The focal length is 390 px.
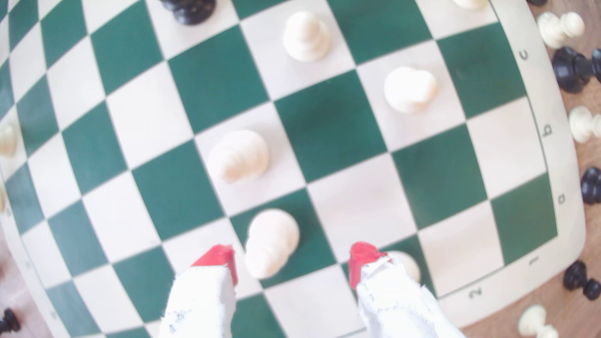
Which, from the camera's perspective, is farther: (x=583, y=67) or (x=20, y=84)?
(x=20, y=84)

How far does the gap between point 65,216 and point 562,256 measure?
27.2cm

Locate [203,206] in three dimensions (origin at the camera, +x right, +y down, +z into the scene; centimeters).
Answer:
(-4.9, 1.3, 16.4)

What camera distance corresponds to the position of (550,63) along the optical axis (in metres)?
0.15

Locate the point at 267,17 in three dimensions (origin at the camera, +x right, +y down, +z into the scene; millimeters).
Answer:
(-20, -67, 150)

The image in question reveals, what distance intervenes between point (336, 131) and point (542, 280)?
135 mm

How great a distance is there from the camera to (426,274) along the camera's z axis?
0.17 meters

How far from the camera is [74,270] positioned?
17.2cm

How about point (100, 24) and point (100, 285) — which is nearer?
point (100, 24)

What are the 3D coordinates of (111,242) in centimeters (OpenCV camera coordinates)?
(-10.4, 3.3, 16.8)

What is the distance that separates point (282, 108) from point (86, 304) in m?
0.16

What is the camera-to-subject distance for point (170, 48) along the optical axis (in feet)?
0.50

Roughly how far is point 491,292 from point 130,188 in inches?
7.20

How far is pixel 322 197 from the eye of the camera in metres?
0.16

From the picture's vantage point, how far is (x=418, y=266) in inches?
6.54

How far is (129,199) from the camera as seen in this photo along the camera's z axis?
165mm

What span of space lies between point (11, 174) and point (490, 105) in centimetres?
27.1

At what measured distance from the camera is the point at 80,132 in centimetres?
16.0

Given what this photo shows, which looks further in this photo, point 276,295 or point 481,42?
point 276,295

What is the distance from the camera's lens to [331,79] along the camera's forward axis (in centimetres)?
15.4

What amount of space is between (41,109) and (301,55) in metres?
0.15
